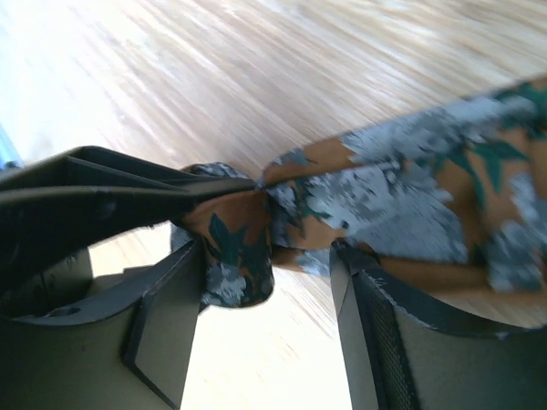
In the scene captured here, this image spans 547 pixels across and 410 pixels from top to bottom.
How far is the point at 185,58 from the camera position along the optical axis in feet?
0.649

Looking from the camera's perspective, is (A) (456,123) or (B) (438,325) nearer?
(B) (438,325)

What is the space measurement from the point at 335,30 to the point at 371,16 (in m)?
0.015

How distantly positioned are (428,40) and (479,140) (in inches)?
1.48

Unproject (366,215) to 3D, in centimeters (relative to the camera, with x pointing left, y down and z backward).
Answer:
(-3.3, 0.4, -12.9)

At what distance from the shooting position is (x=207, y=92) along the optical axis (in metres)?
0.191

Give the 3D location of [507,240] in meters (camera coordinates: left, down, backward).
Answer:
(-0.067, 0.010, -0.101)

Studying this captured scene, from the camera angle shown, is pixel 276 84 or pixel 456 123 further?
pixel 276 84

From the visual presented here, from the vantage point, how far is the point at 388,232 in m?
0.125

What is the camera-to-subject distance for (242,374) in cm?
21.8

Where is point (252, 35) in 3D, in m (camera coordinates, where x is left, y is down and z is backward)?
(0.009, -0.077, -0.162)

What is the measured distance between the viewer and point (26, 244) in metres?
0.082

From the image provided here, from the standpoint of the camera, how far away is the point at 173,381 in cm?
10.7

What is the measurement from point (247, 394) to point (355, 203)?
15.4 centimetres

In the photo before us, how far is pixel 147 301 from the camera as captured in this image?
0.084m

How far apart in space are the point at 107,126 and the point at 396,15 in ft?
0.771

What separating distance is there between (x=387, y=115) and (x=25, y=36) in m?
0.405

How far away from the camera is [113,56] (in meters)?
0.251

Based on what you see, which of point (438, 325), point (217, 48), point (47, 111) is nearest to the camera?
point (438, 325)

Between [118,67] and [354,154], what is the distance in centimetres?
19.9

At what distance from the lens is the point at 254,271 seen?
143mm

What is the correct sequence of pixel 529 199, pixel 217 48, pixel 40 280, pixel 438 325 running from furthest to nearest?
pixel 217 48, pixel 40 280, pixel 529 199, pixel 438 325
